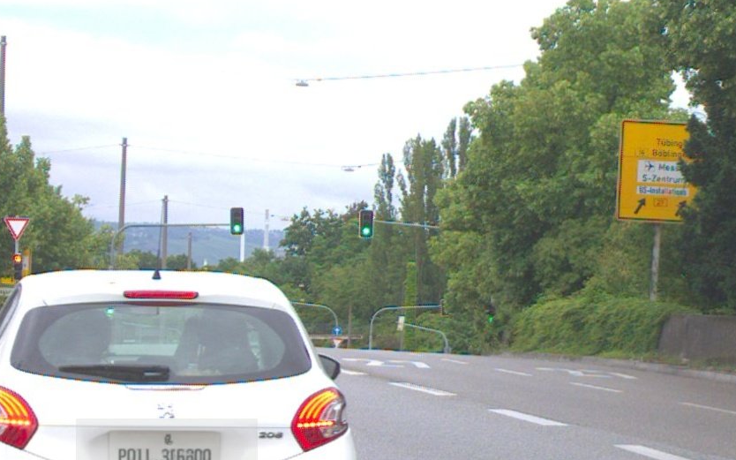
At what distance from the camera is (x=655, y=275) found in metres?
67.3

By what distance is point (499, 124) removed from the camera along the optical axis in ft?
261

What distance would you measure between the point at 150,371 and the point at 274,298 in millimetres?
1055

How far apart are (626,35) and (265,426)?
6780cm

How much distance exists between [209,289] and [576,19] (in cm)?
6694

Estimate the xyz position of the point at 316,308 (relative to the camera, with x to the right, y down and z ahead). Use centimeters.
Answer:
(-22, 33, 1283)

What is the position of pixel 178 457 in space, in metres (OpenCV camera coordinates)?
(-0.74, 0.88, 11.77)

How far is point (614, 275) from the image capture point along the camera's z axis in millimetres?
74406

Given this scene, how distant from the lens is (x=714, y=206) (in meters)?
60.2

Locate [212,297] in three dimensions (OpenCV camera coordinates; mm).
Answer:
(-643, 279, 12475)

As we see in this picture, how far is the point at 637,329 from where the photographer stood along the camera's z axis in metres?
57.9

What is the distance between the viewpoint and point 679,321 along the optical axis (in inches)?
2147

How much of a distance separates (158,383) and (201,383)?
0.17m

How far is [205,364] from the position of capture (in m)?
12.0

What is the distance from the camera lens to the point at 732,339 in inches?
1994

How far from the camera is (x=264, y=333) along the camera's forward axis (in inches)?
475
